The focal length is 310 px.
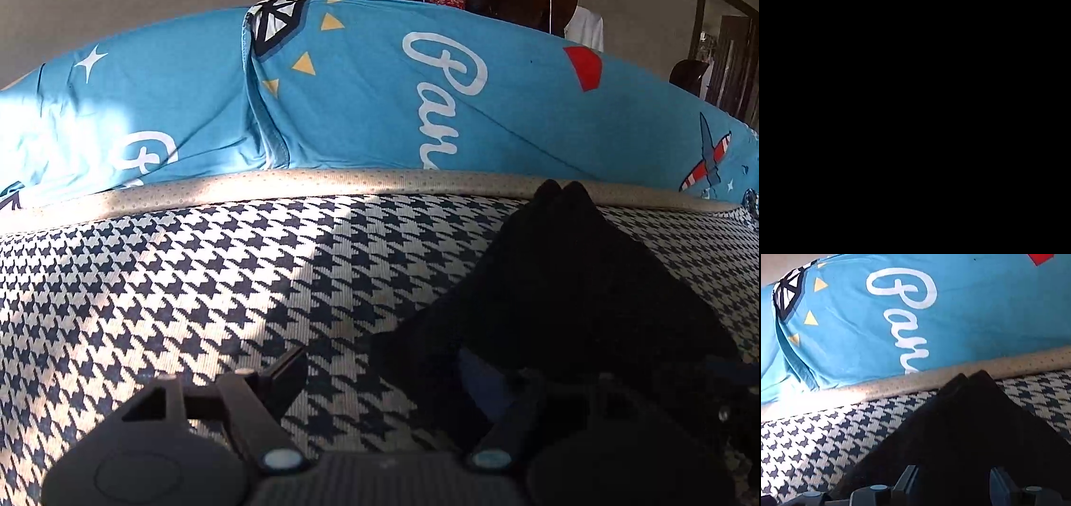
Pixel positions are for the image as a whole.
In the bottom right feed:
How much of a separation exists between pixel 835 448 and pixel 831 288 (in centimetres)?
19.7

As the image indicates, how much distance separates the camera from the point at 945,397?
0.802 ft

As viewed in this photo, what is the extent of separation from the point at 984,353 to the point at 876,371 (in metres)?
0.136

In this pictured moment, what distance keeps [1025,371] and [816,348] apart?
0.854 feet

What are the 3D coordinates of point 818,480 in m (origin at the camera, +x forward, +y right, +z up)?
(0.277, -0.098, -0.095)

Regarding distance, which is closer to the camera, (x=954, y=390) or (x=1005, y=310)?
(x=954, y=390)

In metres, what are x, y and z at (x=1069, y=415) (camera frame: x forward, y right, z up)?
(0.255, 0.140, -0.031)

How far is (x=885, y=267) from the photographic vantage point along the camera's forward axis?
353 millimetres

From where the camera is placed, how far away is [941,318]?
1.171 ft

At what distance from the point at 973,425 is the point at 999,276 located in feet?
0.660

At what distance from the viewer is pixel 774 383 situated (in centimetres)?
41.1

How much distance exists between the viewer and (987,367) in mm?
345

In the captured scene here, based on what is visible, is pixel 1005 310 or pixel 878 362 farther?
pixel 878 362

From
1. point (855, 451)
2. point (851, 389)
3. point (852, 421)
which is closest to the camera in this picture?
point (855, 451)

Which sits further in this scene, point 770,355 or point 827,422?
point 770,355

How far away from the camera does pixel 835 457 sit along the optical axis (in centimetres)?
29.6

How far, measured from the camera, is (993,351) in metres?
0.356

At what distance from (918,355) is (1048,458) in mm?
238

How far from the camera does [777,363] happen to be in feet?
1.316

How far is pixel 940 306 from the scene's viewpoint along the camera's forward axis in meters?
0.353

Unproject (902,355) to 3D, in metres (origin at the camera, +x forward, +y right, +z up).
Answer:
(0.378, -0.016, 0.031)

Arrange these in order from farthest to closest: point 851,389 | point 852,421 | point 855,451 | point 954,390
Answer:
point 851,389 > point 852,421 > point 855,451 > point 954,390

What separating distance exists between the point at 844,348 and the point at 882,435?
0.444 ft
